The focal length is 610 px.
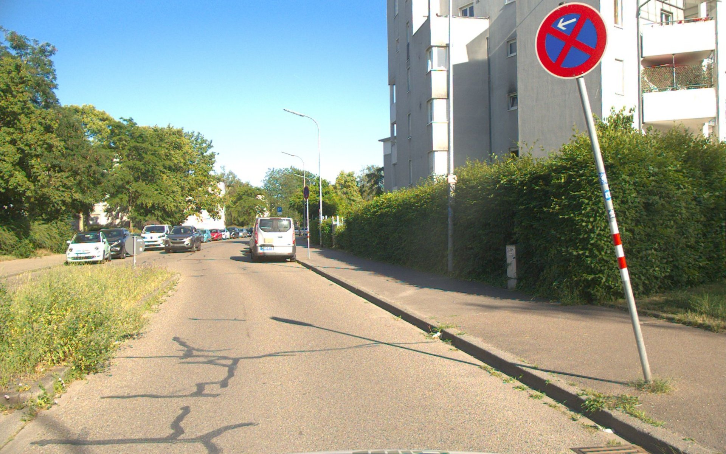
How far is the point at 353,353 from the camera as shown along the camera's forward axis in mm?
7446

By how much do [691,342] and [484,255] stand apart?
26.5 feet

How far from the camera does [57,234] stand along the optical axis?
36962 millimetres

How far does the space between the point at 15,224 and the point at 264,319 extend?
27.1m

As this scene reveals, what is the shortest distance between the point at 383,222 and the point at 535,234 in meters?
12.4

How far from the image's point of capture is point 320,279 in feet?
59.1

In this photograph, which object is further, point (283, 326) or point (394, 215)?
point (394, 215)

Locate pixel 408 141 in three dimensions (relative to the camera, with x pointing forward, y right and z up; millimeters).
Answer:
(38156, 2472, 4884)

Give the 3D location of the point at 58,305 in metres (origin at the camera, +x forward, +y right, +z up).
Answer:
(6.82, -3.47, -0.88)

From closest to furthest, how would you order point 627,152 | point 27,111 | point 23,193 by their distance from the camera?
point 627,152 → point 23,193 → point 27,111

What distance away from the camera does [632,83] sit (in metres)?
26.5

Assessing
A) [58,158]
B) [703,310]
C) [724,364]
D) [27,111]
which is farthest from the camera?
[58,158]

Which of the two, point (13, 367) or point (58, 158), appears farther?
point (58, 158)

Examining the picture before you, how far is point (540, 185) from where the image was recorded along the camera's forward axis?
1182 cm

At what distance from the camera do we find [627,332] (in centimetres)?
751

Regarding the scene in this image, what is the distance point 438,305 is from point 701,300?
4140 millimetres

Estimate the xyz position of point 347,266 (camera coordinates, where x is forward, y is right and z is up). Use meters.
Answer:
(21.73, -0.78, -1.45)

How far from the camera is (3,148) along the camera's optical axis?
27.5m

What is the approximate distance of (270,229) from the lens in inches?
1073

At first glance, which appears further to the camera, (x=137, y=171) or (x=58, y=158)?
(x=137, y=171)

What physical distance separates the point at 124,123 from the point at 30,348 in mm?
67904

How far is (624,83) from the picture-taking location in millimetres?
26227

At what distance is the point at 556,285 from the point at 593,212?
1.63 m
